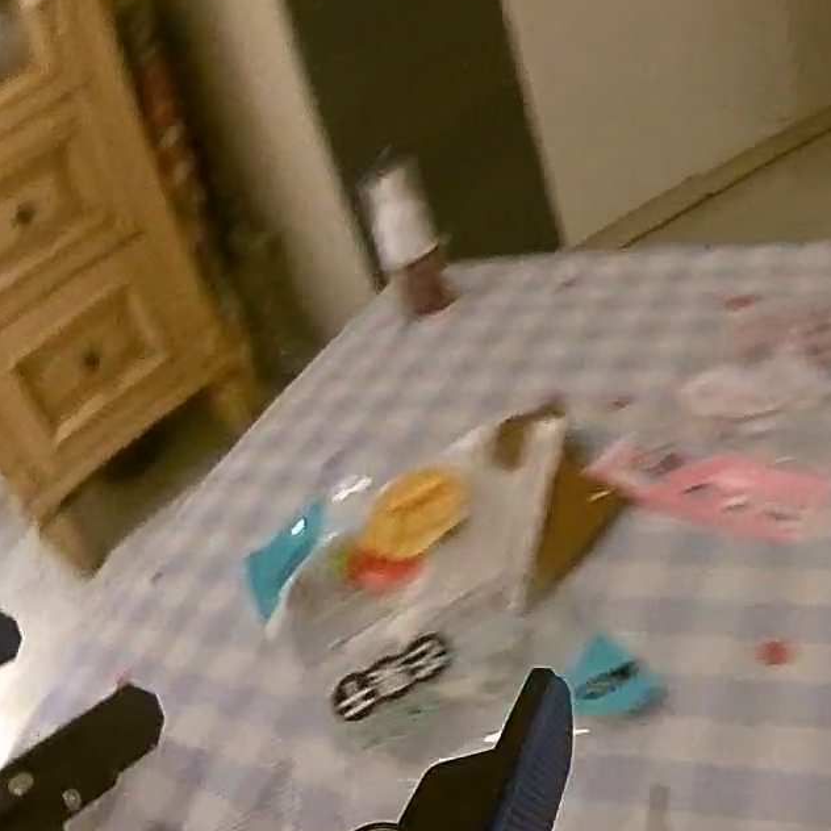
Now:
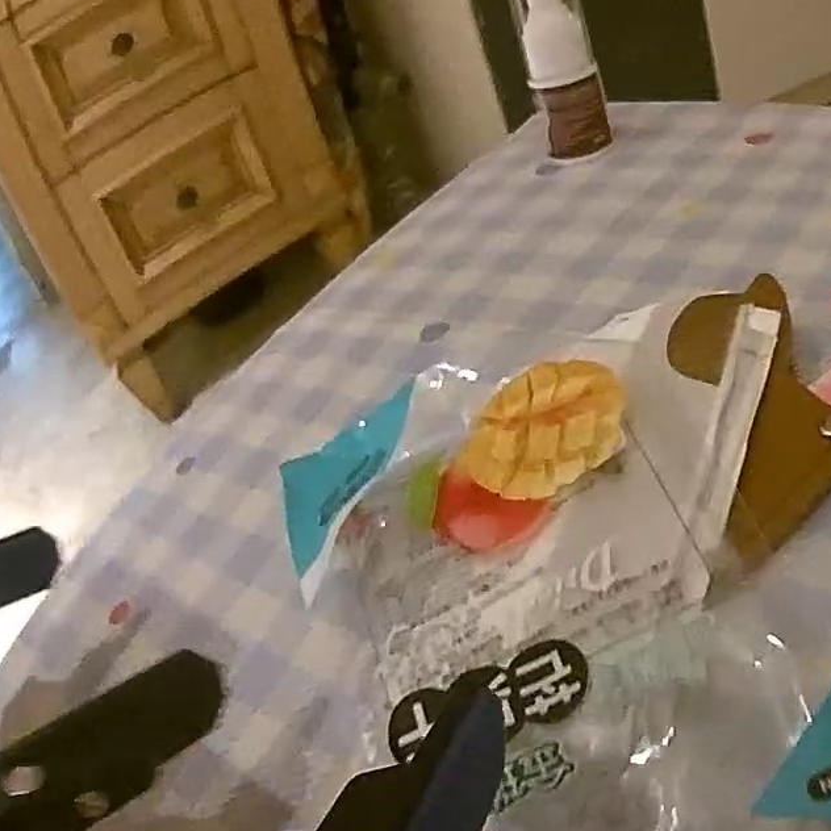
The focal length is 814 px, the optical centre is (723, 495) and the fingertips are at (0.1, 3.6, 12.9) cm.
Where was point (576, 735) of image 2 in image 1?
[445, 686]
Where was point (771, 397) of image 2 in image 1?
[559, 479]
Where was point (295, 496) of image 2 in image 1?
[255, 576]
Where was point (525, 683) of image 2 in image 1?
[414, 660]
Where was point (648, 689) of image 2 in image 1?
[487, 656]
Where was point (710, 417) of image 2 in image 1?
[516, 495]
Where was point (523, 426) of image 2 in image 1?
[401, 513]
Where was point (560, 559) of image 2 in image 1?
[430, 589]
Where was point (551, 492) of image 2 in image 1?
[421, 551]
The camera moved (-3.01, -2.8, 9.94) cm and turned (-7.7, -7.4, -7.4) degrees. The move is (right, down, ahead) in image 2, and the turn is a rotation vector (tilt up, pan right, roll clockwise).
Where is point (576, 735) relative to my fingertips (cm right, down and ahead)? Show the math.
Match in image 1: (445, 686)
Lens distortion: large, but it has little effect on this depth
Corrected for the turn = (445, 686) rotated by (7.7, 7.4, 7.4) degrees = (548, 540)
Parallax in y = 540 − 735 = -195 px
Pixels from centre = 540 − 495 = 45 px
Depth = (focal length × move down − pixels from centre × move ahead) / parallax = (814 × (-2.8) − 45 × 9.94) / (-195) = (-2279.2 − 447.3) / (-195) = -2726.5 / (-195) = 14.0 cm
Right of the camera ≈ -2.6 cm
Down from the camera ≈ 4.3 cm
From the fingertips = (right, down, depth) − fingertips = (-2.6, 4.3, 14.0) − (0.1, 3.6, 12.9) = (-2.7, 0.7, 1.1) cm
Would the fingertips close on that exact spot? maybe
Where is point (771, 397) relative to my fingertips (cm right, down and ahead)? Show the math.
Match in image 1: (559, 479)
Lens distortion: small
Corrected for the turn = (559, 479) rotated by (7.7, 7.4, 7.4) degrees = (675, 356)
Parallax in x = 675 − 771 = -96 px
Pixels from centre = 675 − 723 = -48 px
Depth = (focal length × move right − pixels from centre × move ahead) / parallax = (814 × (-3.01) − (-48) × 9.94) / (-96) = (-2450.14 − (-477.12)) / (-96) = -1973.02 / (-96) = 20.6 cm
Right of the camera = (x − centre x) × depth / focal length = (771 − 723) × 20.6 / 814 = 1.2 cm
Down from the camera = (y − centre y) × depth / focal length = (397 − 495) × 20.6 / 814 = -2.5 cm
From the fingertips = (right, down, depth) − fingertips = (1.2, -2.5, 20.6) − (0.1, 3.6, 12.9) = (1.1, -6.1, 7.7) cm
Would the fingertips close on that exact spot? no
